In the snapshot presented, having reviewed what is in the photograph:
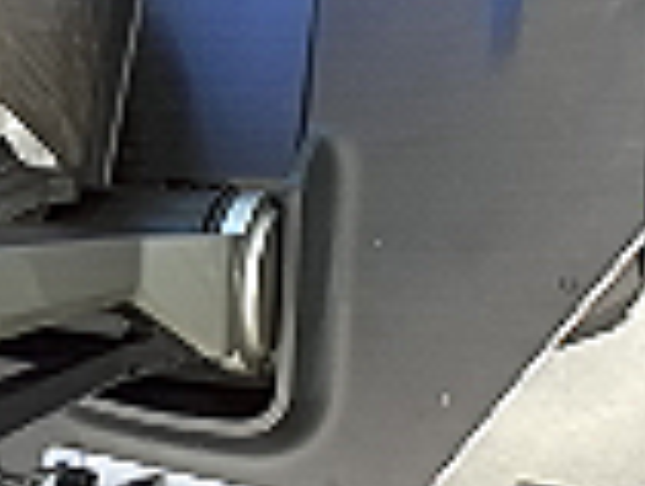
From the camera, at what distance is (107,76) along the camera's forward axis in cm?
44.9

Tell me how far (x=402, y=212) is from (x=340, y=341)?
0.319ft

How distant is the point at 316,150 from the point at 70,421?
0.991 feet

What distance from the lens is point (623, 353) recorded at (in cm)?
63.6

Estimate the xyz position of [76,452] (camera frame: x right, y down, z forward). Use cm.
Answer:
(-20.7, 17.6, 44.7)

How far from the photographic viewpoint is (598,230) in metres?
0.370

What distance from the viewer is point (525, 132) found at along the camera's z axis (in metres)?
0.379

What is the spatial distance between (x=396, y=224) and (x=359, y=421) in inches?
5.30

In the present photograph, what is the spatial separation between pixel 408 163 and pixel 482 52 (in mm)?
87

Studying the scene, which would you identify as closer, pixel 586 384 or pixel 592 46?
pixel 592 46

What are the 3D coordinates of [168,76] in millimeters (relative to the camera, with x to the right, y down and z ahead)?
(-132, -143, 466)

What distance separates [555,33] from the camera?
378 millimetres

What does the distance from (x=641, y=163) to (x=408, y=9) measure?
179 millimetres

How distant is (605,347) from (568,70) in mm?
376

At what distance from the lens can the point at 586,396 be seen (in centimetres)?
64.3

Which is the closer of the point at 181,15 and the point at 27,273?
the point at 27,273

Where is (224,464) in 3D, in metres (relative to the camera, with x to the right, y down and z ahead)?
(-0.071, 0.159, 0.391)

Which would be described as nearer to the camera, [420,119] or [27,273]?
[27,273]

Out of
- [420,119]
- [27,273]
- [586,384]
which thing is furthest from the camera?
[586,384]

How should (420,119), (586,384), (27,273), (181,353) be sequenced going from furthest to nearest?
(586,384) > (420,119) > (181,353) > (27,273)

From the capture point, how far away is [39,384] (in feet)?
0.661

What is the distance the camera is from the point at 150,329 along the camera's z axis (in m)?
0.272

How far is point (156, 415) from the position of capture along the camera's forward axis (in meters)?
0.400
